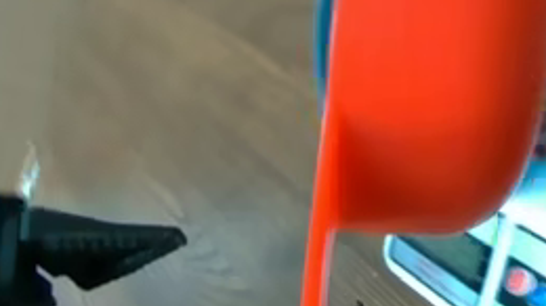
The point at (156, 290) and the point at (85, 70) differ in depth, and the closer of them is the point at (156, 290).
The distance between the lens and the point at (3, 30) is 93.1 cm.
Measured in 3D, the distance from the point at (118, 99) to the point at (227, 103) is 25.1 cm.
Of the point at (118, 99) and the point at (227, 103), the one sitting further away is the point at (118, 99).
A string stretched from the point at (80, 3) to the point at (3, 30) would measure 10.7 cm.
